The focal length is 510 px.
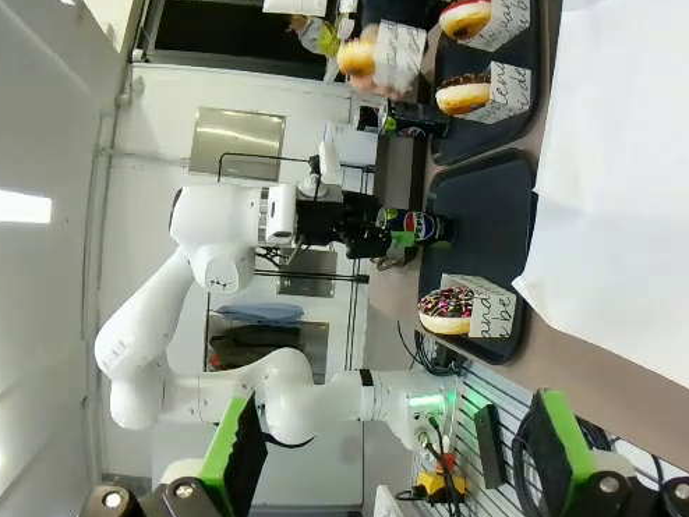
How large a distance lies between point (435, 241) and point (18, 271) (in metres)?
2.849

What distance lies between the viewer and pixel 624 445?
20.87 inches

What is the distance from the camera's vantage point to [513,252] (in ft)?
1.906

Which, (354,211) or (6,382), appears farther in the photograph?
(6,382)

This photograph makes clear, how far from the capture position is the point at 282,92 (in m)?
3.968

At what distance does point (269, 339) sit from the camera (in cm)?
413.5

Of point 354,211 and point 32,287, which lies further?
point 32,287

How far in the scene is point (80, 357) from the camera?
3.454 meters

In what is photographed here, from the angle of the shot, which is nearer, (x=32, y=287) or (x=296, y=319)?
(x=32, y=287)

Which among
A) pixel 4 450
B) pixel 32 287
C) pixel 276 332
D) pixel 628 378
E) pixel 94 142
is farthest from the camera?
pixel 276 332

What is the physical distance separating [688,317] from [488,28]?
0.420 meters

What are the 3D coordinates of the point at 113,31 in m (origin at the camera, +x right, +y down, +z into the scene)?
(-1.860, -1.794, 3.454)

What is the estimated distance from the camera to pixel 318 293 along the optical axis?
13.621 feet

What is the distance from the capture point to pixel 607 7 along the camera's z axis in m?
0.396

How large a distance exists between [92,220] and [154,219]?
1.673 feet

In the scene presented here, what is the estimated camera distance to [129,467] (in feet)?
12.955

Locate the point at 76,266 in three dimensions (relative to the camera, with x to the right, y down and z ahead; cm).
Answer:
(-201.2, 5.8, 341.9)

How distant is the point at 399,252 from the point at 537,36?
1.721ft

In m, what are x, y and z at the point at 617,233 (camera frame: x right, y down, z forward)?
(0.229, -0.022, 0.382)

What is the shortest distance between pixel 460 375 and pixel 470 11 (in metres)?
0.727

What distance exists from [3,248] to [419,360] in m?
2.533

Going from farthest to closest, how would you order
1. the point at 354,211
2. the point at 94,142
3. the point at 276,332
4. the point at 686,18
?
1. the point at 276,332
2. the point at 94,142
3. the point at 354,211
4. the point at 686,18

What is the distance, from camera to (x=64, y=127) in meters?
3.038
